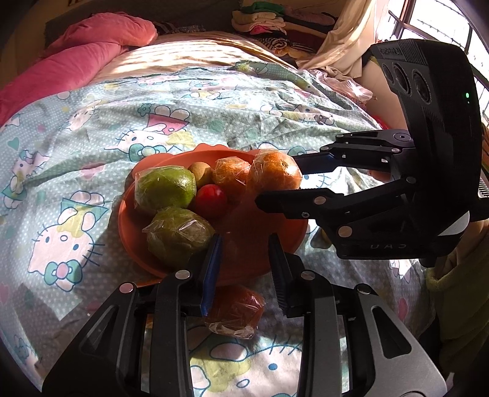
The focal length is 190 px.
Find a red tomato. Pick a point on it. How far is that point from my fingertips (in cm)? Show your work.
Where the fingertips would meet: pixel (243, 244), depth ≈ 13.1 cm
Red tomato: pixel (211, 200), depth ≈ 14.8 cm
Ahead = object depth − fingertip depth = 14.8 − 13.1 = 1.7 cm
Right of the fingertips ≈ -2.6 cm
Down from the fingertips ≈ -3.1 cm
Total distance = √(ahead² + right² + down²) = √(1.7² + (-2.6)² + (-3.1)²) = 4.4 cm
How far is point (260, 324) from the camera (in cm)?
11.6
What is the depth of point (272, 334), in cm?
11.2
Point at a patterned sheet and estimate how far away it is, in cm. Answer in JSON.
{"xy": [118, 120], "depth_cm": 20.8}
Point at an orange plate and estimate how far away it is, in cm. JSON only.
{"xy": [245, 229], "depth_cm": 14.8}
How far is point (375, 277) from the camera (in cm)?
14.0
